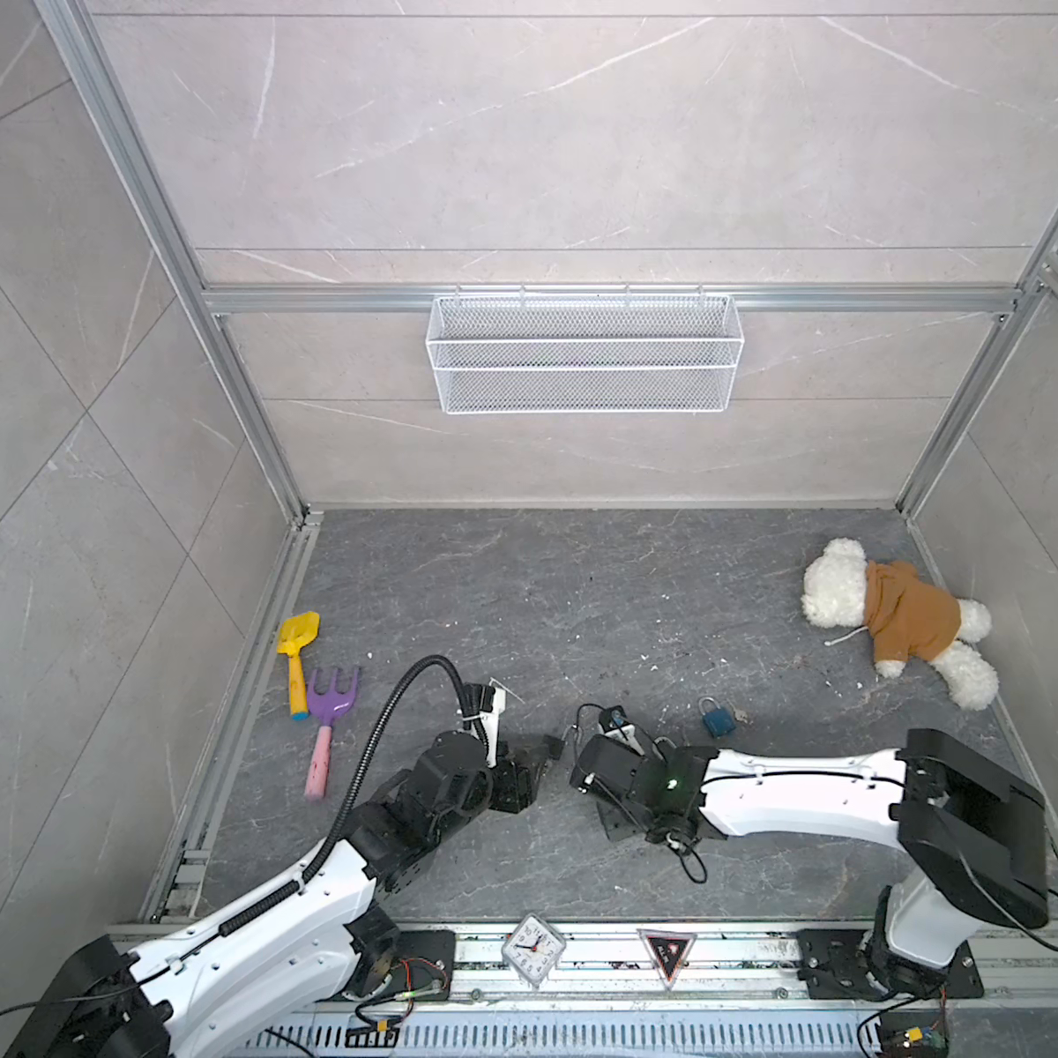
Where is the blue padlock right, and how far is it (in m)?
(719, 722), 0.944 m
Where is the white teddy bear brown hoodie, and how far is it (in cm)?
(905, 616), 97.8 cm
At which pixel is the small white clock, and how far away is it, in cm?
(534, 949), 74.6 cm
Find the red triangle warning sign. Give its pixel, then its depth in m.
(667, 949), 0.753 m
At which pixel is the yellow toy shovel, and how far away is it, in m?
(299, 631), 1.033 m
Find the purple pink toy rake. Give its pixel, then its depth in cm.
(336, 703), 95.7 cm
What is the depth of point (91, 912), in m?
0.76
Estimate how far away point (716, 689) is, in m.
0.99
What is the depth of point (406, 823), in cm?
64.0
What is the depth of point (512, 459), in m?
1.18
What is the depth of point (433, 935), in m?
0.76
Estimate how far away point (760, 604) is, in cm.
109.5
